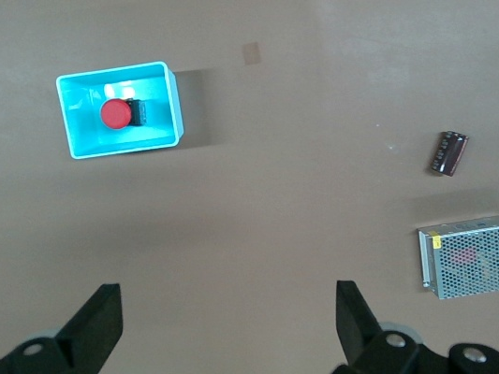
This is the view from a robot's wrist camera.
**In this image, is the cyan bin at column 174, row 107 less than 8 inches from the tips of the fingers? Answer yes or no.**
No

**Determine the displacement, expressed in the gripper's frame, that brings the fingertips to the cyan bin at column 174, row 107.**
Left 3.7 inches, up 3.8 inches, forward 12.7 inches

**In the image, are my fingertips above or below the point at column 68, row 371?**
Above

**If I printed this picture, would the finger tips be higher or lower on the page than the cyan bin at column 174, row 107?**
Lower

